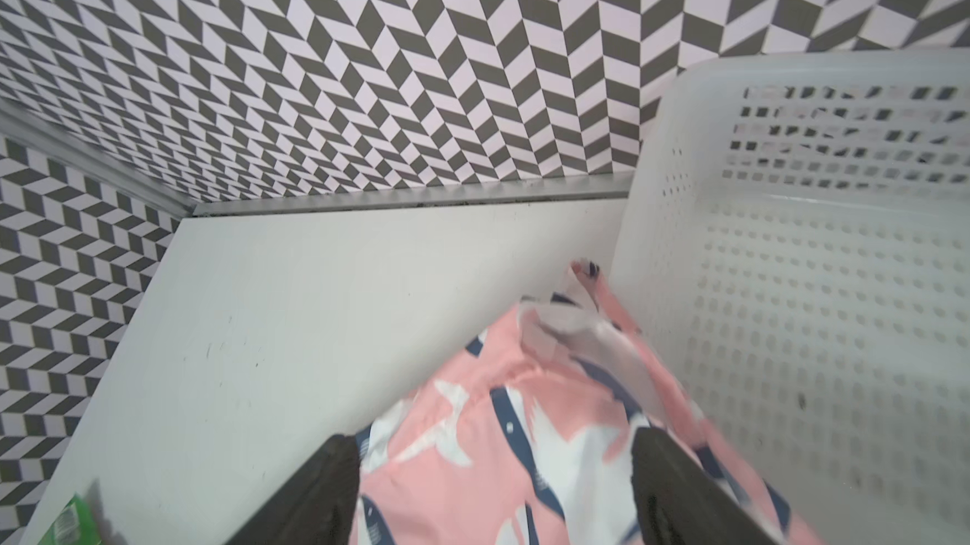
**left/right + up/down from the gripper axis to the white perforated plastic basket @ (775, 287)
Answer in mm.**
right 231, down 71

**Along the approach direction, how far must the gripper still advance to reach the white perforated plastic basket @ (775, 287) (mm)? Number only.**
161

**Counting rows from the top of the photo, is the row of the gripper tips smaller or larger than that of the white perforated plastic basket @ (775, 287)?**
larger

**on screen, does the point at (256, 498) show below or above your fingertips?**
below

